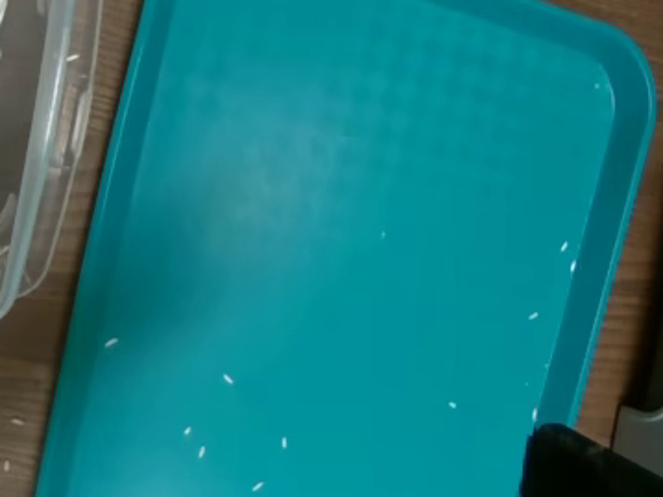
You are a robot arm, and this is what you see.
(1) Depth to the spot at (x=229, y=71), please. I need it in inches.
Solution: 12.3 inches.
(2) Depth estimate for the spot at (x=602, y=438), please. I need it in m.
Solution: 0.423 meters.
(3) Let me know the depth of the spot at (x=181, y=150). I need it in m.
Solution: 0.307 meters.
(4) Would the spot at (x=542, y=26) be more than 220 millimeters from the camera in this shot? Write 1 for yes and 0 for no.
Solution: 1
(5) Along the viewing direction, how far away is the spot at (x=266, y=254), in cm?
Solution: 32.8 centimeters.
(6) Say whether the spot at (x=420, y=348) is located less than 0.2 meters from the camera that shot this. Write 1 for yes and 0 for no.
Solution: 0
